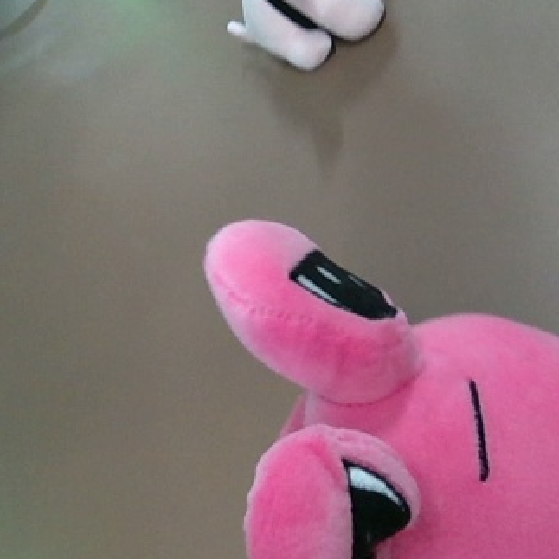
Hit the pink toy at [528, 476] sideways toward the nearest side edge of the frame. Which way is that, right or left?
Right.
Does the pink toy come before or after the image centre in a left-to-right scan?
After.
